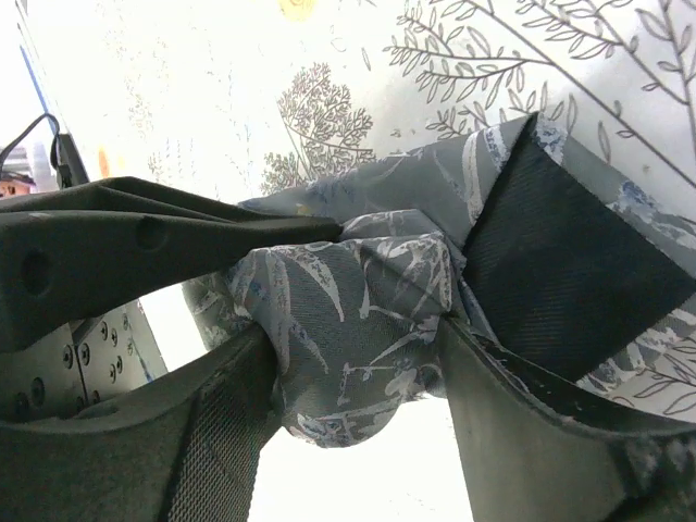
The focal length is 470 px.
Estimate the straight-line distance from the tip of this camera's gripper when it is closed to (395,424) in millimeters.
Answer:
62

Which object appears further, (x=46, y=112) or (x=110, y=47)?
(x=46, y=112)

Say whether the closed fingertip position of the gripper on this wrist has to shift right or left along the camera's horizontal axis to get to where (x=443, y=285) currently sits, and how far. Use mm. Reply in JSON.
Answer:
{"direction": "right", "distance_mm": 22}

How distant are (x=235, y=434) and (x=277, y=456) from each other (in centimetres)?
20.3

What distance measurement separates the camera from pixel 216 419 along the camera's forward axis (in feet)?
0.284

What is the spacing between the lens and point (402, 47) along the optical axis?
14.5cm

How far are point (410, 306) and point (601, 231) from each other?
0.167 feet

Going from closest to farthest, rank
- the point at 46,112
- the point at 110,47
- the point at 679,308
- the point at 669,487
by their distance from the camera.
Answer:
the point at 669,487 → the point at 679,308 → the point at 110,47 → the point at 46,112

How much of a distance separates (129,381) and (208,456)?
0.332 feet

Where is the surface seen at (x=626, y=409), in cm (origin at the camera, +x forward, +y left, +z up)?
(7.3, -4.5, -2.4)

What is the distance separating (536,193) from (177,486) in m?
0.099

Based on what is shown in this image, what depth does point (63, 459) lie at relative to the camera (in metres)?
0.048

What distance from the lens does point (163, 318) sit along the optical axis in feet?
1.314

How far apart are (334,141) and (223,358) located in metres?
0.104

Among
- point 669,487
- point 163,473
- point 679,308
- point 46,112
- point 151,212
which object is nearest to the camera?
point 669,487

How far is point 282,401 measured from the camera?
0.131m

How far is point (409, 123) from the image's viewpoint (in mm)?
150

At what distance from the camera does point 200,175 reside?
0.917ft

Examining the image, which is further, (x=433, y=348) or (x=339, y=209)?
(x=339, y=209)

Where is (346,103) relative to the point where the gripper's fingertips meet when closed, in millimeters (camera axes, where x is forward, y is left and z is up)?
(21, 5, 77)

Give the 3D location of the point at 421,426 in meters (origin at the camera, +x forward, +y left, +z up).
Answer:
(0.177, -0.028, -0.063)

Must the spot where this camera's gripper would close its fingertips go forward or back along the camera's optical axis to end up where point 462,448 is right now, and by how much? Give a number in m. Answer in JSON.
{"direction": "back", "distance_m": 0.029}

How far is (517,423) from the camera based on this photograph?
0.251 ft

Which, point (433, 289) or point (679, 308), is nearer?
point (679, 308)

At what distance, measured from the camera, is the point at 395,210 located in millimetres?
143

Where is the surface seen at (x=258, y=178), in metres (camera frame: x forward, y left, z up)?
(0.230, 0.043, 0.040)
